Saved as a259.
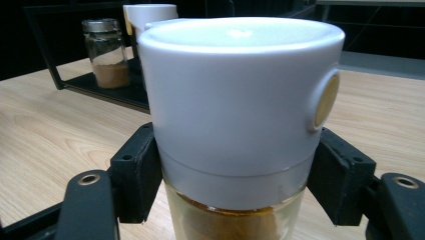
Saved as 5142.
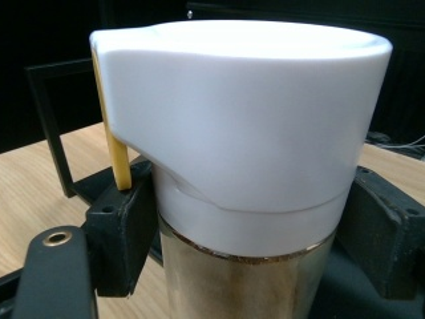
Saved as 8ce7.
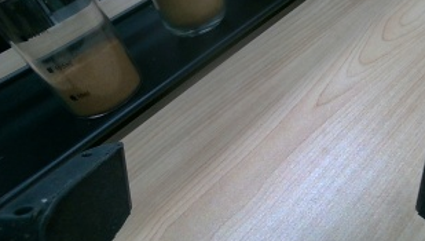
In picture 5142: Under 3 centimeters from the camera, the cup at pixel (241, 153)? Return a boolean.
False
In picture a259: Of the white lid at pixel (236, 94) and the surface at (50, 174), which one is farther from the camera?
The more distant is the surface at (50, 174).
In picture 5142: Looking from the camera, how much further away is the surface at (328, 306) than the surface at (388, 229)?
By about 11.8 centimeters.
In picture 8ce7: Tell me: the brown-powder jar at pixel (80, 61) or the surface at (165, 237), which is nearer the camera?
Pretty sure it's the surface at (165, 237).
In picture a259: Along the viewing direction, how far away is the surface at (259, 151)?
5.5 centimeters, roughly.
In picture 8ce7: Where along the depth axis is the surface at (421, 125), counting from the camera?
Looks like 13.0 centimeters.
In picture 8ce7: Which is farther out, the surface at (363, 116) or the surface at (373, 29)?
The more distant is the surface at (373, 29).
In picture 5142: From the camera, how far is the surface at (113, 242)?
6.7 centimeters or so.
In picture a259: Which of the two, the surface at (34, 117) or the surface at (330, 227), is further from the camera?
Probably the surface at (34, 117).
